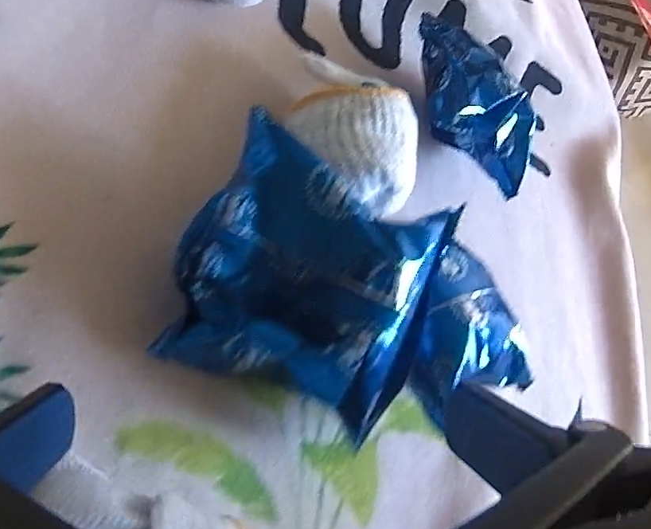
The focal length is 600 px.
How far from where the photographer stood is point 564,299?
1.198ft

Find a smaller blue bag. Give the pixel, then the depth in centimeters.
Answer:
(479, 110), 28.1 centimeters

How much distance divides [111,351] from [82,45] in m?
0.121

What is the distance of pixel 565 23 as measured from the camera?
0.458 metres

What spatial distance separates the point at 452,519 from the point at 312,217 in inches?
6.19

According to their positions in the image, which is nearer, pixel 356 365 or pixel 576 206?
pixel 356 365

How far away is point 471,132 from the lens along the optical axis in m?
0.295

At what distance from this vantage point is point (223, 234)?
7.14 inches

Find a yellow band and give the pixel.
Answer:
(354, 90)

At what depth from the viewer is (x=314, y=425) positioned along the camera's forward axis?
0.222 m

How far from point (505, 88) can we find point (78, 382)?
0.237 metres

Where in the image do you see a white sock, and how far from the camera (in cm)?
[111, 509], 16.0 cm

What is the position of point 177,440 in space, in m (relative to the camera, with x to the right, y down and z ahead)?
(-0.048, 0.059, 0.187)

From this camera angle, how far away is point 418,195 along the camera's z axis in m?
0.303

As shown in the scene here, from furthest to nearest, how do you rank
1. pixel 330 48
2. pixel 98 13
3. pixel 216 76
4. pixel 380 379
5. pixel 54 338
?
1. pixel 330 48
2. pixel 216 76
3. pixel 98 13
4. pixel 380 379
5. pixel 54 338

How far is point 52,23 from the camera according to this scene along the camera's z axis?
202 millimetres

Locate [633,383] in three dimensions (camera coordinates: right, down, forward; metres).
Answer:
(0.226, 0.086, 0.384)

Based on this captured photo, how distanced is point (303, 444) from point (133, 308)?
8.1cm

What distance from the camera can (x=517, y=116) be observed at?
0.955 ft

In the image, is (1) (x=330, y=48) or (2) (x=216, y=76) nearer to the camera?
(2) (x=216, y=76)

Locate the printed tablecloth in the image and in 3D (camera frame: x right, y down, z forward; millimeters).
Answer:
[111, 39], at (-86, -92, 217)
